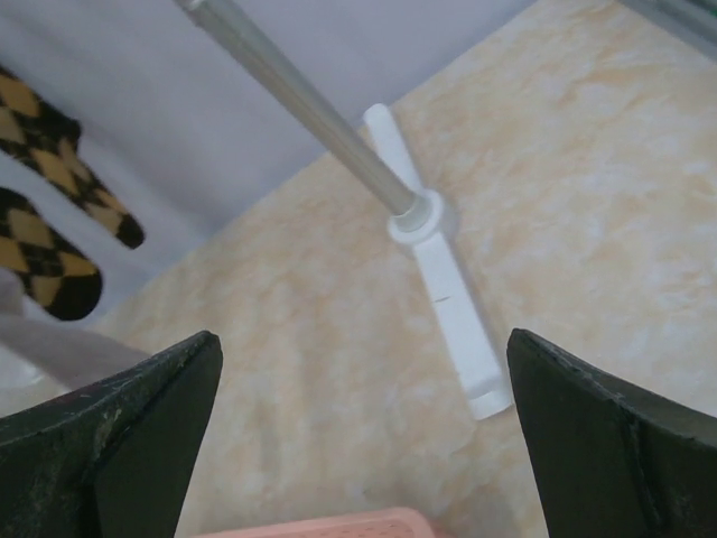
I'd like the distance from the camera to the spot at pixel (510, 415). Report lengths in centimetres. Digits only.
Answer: 31.4
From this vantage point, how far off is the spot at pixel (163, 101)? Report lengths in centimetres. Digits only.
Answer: 54.1
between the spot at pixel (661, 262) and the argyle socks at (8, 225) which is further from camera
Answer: argyle socks at (8, 225)
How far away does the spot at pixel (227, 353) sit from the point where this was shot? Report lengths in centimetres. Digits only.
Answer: 51.4
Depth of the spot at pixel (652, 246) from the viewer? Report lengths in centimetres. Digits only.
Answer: 31.5
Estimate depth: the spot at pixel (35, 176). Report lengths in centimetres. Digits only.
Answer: 58.1
